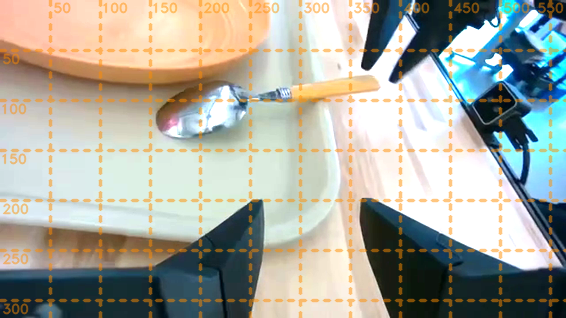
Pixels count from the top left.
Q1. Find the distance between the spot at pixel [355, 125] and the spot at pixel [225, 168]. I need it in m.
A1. 0.145 m

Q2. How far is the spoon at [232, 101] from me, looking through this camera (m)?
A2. 0.204 m

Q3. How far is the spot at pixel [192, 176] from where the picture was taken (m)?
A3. 0.181 m

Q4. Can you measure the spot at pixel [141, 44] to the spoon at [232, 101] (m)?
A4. 0.093 m

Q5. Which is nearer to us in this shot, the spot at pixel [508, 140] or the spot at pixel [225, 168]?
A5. The spot at pixel [225, 168]

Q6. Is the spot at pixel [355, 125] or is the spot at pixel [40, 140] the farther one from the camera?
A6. The spot at pixel [355, 125]

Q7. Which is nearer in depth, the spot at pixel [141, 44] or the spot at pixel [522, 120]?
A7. The spot at pixel [141, 44]

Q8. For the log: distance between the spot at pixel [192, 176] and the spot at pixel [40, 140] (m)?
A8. 0.084 m

